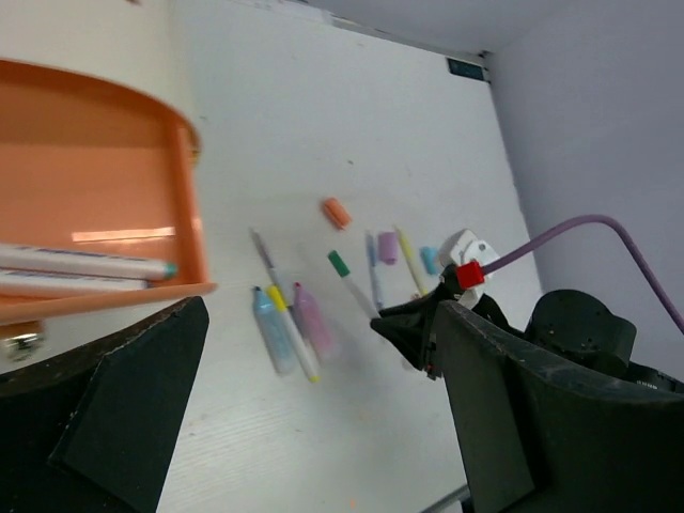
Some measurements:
1. How far away from the viewer does the spot at <375, 183> sit? I need it in mm. Tell me briefly.
612 mm, roughly.
2. What's the camera's distance to the spot at <592, 348>? I need it in mm. Tell me briefly.
Depth: 295 mm.
3. closest to cam between the spot at <81, 177> and the spot at <613, 284>? Tell me briefly.
The spot at <81, 177>, I think.
4. How far off is the spot at <592, 348> from the spot at <564, 384>? I need it in mm. Answer in a sentence.
I get 266 mm.
5. Say which is more distant from the camera: the spot at <564, 384> or the spot at <122, 235>. Tell me briefly.
The spot at <122, 235>, by depth.
6. Work out how far the spot at <465, 431> is from the camera's viewpoint. I need it in mm. Tell me briefly.
About 117 mm.
7. How far does the spot at <613, 284> sit from the spot at <81, 177>? I need it in mm. Tell me briefly.
Around 824 mm, point to point.
8. What is the distance between the spot at <465, 431> and the spot at <122, 235>, measured point to point? I need it in mm. Tell me briefly.
approx 221 mm
